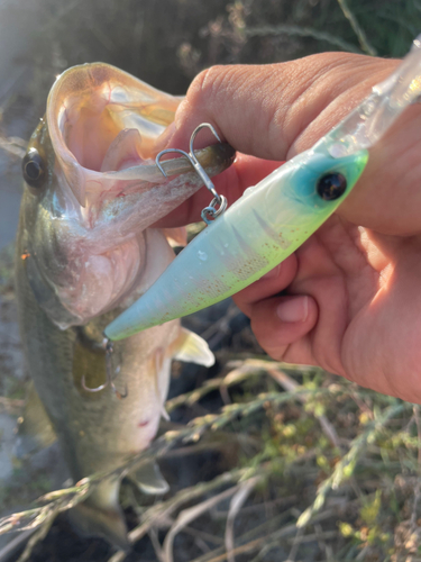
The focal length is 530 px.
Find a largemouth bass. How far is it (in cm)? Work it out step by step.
Position in the image: (100, 272)
Edges: (100, 63), (100, 532)
Size in pixels = 532 − 63 = 469 px
Real size ≈ 20.0 cm
Distance from the camera = focal length × real size ÷ size in pixels = 530 × 20.0 ÷ 469 = 22.6 cm
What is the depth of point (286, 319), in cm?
27.3
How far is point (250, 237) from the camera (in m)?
0.16
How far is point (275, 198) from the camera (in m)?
0.15
